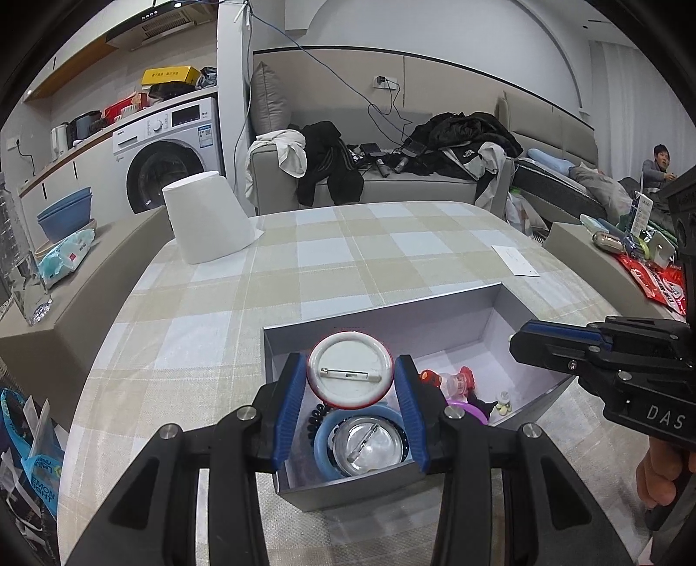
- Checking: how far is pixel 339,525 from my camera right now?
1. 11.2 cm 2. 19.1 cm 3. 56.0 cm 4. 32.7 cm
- 1. 11.2 cm
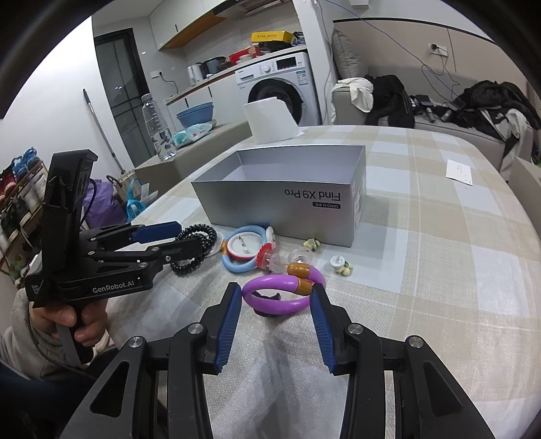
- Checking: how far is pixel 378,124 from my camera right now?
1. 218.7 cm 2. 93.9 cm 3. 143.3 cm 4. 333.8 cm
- 2. 93.9 cm
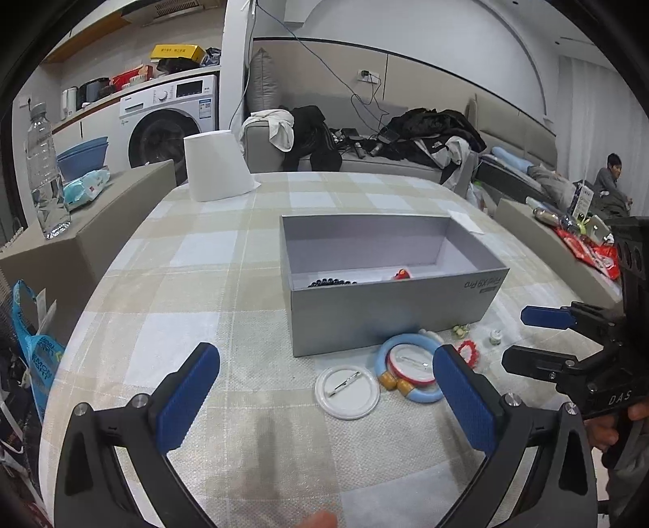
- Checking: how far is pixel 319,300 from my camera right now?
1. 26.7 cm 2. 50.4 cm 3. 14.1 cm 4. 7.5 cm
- 3. 14.1 cm
